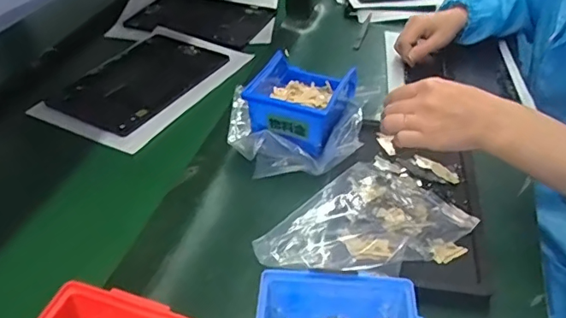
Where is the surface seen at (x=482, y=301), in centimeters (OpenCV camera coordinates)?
(17.7, 12.6, 45.9)

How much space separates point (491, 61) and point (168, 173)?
496 millimetres

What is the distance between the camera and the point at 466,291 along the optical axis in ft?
1.523

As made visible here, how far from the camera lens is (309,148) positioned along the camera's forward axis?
61.2cm

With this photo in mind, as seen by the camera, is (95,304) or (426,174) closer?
(95,304)

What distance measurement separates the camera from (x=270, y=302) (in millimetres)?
439

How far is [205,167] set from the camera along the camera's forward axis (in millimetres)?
605

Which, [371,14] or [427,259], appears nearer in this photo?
[427,259]

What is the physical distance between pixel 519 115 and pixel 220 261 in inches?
12.62

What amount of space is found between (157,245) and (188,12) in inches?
21.18

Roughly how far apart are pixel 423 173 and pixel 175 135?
11.88 inches

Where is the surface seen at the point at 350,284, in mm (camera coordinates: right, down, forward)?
(54, 101, 418)

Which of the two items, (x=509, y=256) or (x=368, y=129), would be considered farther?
(x=368, y=129)

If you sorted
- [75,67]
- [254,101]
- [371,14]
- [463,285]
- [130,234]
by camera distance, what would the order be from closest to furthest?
[463,285] → [130,234] → [254,101] → [75,67] → [371,14]

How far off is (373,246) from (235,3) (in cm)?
63.7

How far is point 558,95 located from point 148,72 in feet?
1.872

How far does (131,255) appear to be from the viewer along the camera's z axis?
0.507 metres

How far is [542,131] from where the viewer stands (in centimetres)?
48.2

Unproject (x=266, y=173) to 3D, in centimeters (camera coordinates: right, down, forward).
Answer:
(-1.9, 1.7, 60.0)

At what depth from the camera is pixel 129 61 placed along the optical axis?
79.5cm

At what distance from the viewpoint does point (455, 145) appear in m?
0.495

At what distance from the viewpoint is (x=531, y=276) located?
49.1 centimetres

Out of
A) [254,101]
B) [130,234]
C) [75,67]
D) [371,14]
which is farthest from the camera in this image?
[371,14]
